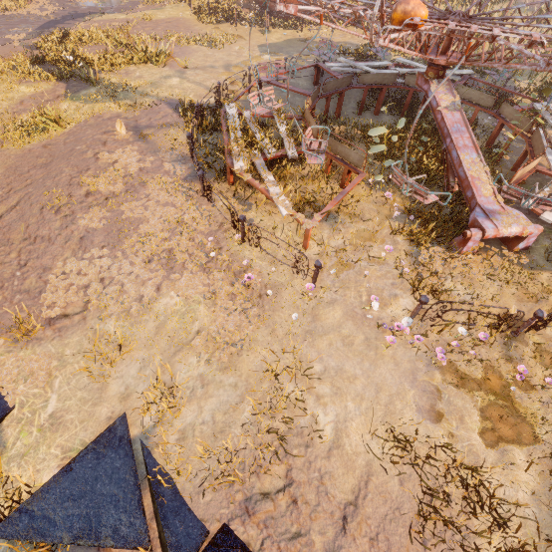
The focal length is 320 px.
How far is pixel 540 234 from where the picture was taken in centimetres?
825

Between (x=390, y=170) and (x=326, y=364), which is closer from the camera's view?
(x=326, y=364)

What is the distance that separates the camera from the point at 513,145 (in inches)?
492

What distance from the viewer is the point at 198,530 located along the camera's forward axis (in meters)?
4.19

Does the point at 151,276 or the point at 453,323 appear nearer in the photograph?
the point at 453,323

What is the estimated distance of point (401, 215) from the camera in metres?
8.51

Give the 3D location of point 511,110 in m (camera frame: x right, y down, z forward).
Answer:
(7.57, -5.33, 10.78)

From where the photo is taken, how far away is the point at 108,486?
4200mm

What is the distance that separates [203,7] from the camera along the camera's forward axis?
67.8 feet

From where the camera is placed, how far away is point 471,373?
571cm

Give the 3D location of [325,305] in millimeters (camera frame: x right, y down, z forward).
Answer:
(975, 599, 6427)

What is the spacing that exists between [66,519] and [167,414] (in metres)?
1.76

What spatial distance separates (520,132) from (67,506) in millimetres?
13216

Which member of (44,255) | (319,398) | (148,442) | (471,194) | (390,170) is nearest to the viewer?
(148,442)

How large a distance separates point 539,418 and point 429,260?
11.1 feet

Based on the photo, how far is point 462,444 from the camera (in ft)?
16.2

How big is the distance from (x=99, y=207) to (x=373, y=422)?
771 centimetres

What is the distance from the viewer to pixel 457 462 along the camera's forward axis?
4494 mm

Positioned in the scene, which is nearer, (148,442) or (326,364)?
(148,442)

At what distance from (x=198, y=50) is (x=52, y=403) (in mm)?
17700

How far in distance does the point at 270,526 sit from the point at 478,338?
4.79m

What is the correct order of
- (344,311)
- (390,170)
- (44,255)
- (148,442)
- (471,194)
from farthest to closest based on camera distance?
(390,170), (471,194), (44,255), (344,311), (148,442)

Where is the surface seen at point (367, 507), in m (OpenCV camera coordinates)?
(1.26, 3.24, 4.41)
